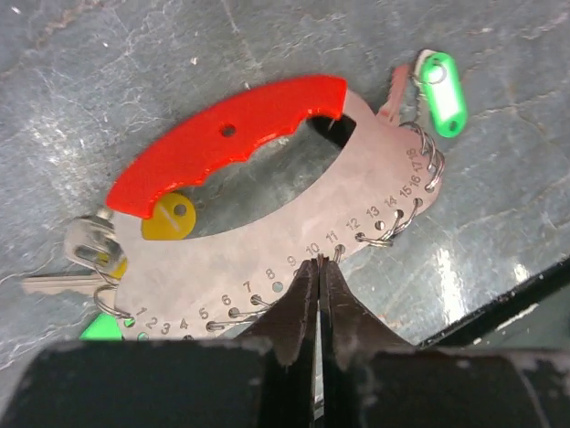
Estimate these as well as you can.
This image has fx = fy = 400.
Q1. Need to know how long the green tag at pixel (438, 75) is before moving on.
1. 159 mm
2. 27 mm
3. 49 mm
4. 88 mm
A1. 3

